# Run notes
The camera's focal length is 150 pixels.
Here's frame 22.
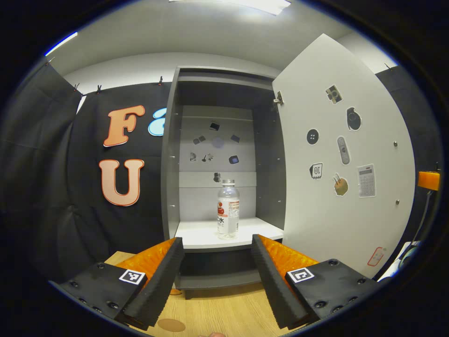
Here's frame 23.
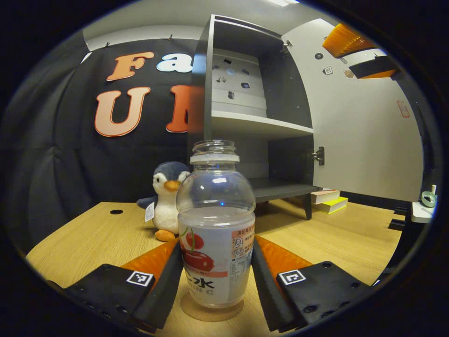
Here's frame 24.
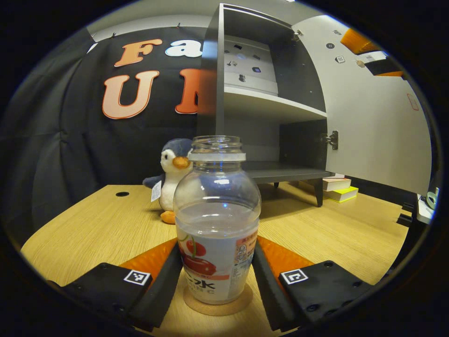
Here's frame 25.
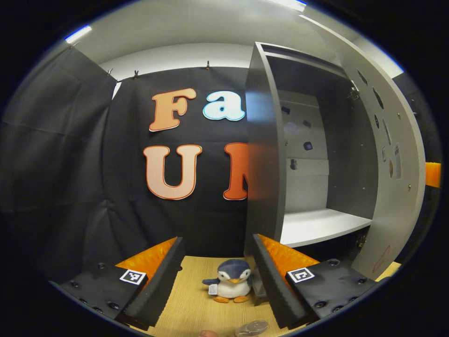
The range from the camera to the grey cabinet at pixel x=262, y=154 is 377 mm.
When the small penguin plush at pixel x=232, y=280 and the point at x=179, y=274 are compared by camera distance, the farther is the point at x=179, y=274.
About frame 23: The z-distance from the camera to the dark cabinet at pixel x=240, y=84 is 617 mm.
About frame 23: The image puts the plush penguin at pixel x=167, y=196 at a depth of 344 mm.
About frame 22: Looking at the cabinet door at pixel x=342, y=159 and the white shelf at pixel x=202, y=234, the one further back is the white shelf.
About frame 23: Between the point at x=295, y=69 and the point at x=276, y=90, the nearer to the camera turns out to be the point at x=295, y=69.
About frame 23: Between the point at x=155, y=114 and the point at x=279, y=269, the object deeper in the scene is the point at x=155, y=114.
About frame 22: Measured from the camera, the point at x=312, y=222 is 299 mm away.
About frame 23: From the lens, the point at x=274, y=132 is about 445 mm away.
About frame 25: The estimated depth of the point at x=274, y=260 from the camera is 90 mm.
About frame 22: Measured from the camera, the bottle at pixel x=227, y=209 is 398 mm away.
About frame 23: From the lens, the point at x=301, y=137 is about 459 mm away.
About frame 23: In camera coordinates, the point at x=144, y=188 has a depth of 646 mm.
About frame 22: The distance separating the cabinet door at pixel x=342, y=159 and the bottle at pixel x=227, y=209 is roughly 320 mm.
